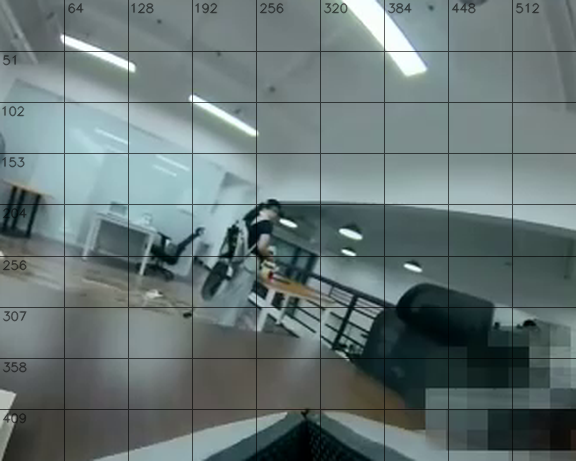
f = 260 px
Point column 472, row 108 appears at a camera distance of 2.57 meters.
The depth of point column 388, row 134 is 3.51 meters.
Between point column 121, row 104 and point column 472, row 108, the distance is 5.19 meters.
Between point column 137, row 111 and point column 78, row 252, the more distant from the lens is point column 137, row 111.
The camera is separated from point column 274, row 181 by 5.75 meters.
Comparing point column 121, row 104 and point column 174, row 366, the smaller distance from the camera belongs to point column 174, row 366.
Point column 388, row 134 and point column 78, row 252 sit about 4.92 meters from each other.
